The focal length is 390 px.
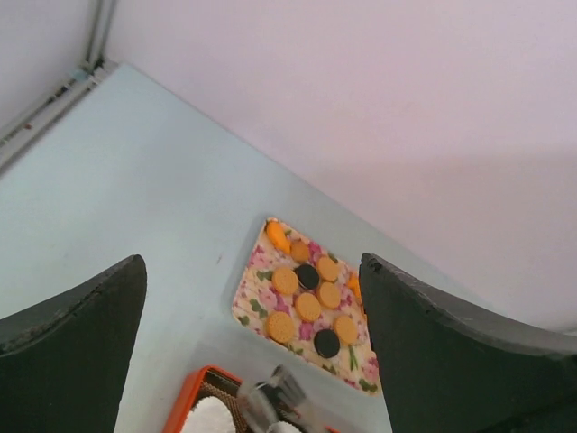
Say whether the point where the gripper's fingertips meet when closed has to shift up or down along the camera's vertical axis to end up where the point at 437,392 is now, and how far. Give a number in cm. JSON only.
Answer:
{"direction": "down", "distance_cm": 2.1}

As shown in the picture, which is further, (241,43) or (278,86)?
(278,86)

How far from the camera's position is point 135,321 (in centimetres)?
13.3

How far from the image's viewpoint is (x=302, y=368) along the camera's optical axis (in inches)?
23.74

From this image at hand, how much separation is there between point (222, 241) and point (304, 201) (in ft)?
0.708

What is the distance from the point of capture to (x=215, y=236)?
627mm

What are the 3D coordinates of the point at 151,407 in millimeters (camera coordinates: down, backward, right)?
(234, -460, -169)

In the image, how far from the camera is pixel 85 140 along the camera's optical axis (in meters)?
0.577

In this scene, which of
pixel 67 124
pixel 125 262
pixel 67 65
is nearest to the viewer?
pixel 125 262

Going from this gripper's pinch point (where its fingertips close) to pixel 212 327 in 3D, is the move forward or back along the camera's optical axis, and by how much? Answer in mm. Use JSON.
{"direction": "forward", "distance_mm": 402}

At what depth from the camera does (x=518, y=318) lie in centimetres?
98.7

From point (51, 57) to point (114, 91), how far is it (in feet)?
0.349

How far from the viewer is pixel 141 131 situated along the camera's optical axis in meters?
0.642

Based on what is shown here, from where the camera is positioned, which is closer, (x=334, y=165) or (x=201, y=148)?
(x=201, y=148)

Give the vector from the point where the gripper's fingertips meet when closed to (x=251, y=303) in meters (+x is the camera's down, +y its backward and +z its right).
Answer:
(0.118, -0.455, -0.046)

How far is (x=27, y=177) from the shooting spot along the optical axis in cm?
50.2

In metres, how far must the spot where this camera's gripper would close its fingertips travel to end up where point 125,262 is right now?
0.046

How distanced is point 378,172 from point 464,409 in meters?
0.697

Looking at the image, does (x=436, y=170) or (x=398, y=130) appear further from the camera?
(x=436, y=170)

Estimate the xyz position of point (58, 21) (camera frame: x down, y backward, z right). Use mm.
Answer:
(-283, -531, -334)

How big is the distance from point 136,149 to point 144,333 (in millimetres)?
300

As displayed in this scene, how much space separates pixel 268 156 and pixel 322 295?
0.970 ft

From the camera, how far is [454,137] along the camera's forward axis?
66.0 centimetres

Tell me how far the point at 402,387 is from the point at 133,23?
0.706m

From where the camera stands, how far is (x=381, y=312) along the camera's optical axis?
0.414ft

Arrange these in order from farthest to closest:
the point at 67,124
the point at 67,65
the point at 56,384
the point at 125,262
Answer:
the point at 67,65 > the point at 67,124 > the point at 125,262 > the point at 56,384

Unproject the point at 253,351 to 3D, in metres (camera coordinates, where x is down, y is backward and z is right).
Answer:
(0.200, -0.570, -0.053)
